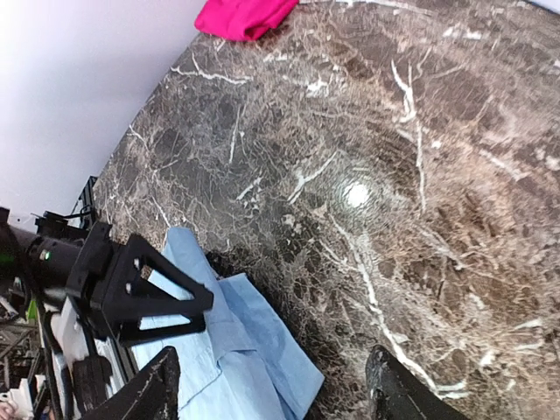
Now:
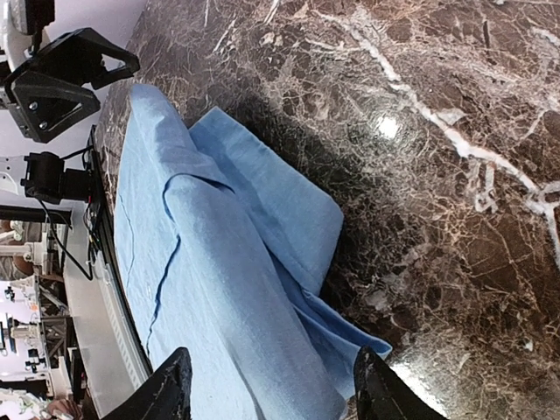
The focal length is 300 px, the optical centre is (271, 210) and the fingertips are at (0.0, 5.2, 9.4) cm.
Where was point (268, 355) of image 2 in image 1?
out of view
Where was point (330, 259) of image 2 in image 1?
[313, 400]
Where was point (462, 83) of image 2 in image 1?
[413, 320]
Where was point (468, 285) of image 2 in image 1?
out of view
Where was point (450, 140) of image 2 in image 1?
[395, 351]
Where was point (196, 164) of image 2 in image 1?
[236, 336]
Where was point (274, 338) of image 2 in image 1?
out of view
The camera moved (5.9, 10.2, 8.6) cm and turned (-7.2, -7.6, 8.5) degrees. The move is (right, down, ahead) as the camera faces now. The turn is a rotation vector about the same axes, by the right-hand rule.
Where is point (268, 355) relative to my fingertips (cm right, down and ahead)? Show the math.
Match in image 1: out of view, so can't triangulate
Depth by eye ≈ 9.3 cm
Right of the camera ≈ -0.1 cm
Down from the camera ≈ 4.9 cm
From the fingertips = (right, down, depth) - fingertips = (-0.1, 4.9, 9.3) - (0.0, 5.2, 9.4) = (-0.1, -0.3, -0.1) cm
Between the fingers? yes
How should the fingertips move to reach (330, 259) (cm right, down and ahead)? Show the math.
Match in image 1: (313, 400)
Lens distortion: too large to triangulate
Depth by eye ≈ 14.5 cm
Right of the camera = (x - centre x) · depth / focal length = (330 - 271) · 14.5 / 300 = 2.9 cm
Down from the camera = (y - centre y) · depth / focal length = (259 - 210) · 14.5 / 300 = 2.4 cm
From the fingertips = (right, down, depth) - fingertips = (2.9, 2.4, 14.5) - (0.0, 5.2, 9.4) = (2.9, -2.8, 5.1) cm
Between the fingers? no
